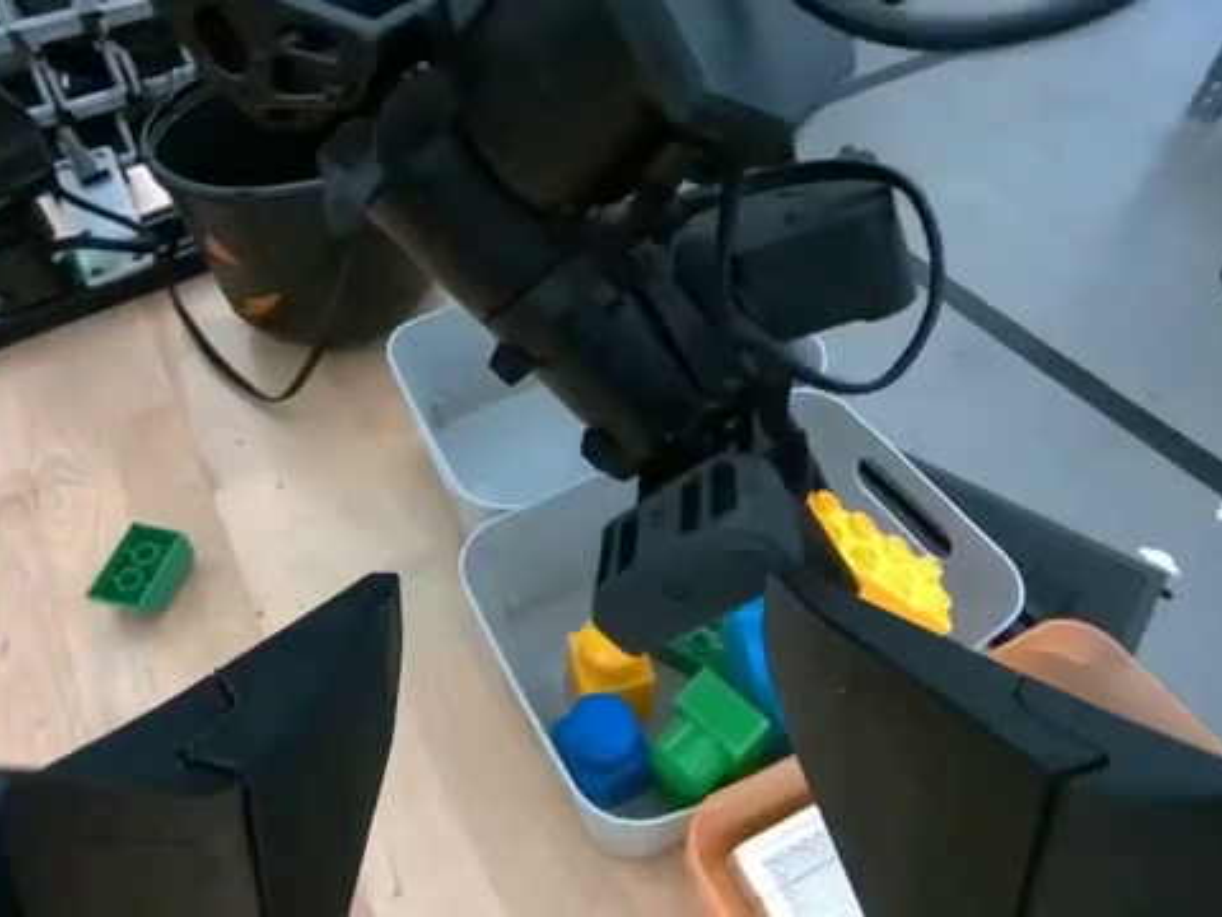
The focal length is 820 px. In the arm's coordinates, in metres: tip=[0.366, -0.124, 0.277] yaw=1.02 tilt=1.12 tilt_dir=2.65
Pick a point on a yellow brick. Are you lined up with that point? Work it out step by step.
Yellow brick: pixel (604, 671)
Going straight down, the gripper lands: below the picture
Error right in the picture ~ 0.008 m
Error up in the picture ~ 0.108 m
Picture right, in the arm's axes = (cos(yaw), sin(yaw)) = (cos(1.02), sin(1.02)) = (0.523, 0.852)
Picture up, in the arm's axes = (-sin(yaw), cos(yaw)) = (-0.852, 0.523)
Move = error right * picture right + error up * picture up = 0.008 * (0.523, 0.852) + 0.108 * (-0.852, 0.523) = (-0.088, 0.063) m
Goal = tip + move = (0.366, -0.124) + (-0.088, 0.063) = (0.278, -0.061) m
Length of the move = sqrt((-0.088)**2 + 0.063**2) = 0.108 m
Lined up (within 0.02 m)? 0.108 >= 0.02, so no
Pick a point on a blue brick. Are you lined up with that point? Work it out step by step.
Blue brick: pixel (596, 737)
Going straight down, the gripper lands: below the picture
Error right in the picture ~ 0.002 m
Error up in the picture ~ 0.077 m
Picture right, in the arm's axes = (cos(yaw), sin(yaw)) = (cos(1.02), sin(1.02)) = (0.523, 0.852)
Picture up, in the arm's axes = (-sin(yaw), cos(yaw)) = (-0.852, 0.523)
Move = error right * picture right + error up * picture up = 0.002 * (0.523, 0.852) + 0.077 * (-0.852, 0.523) = (-0.065, 0.042) m
Goal = tip + move = (0.366, -0.124) + (-0.065, 0.042) = (0.301, -0.082) m
Length of the move = sqrt((-0.065)**2 + 0.042**2) = 0.077 m
Lined up (within 0.02 m)? 0.077 >= 0.02, so no
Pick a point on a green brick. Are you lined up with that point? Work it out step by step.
Green brick: pixel (151, 561)
Going straight down, the gripper lands: below the picture
Error right in the picture ~ -0.220 m
Error up in the picture ~ 0.194 m
Picture right, in the arm's axes = (cos(yaw), sin(yaw)) = (cos(1.02), sin(1.02)) = (0.523, 0.852)
Picture up, in the arm's axes = (-sin(yaw), cos(yaw)) = (-0.852, 0.523)
Move = error right * picture right + error up * picture up = -0.220 * (0.523, 0.852) + 0.194 * (-0.852, 0.523) = (-0.280, -0.086) m
Goal = tip + move = (0.366, -0.124) + (-0.280, -0.086) = (0.086, -0.210) m
Length of the move = sqrt((-0.280)**2 + (-0.086)**2) = 0.293 m
Lined up (within 0.02 m)? 0.293 >= 0.02, so no
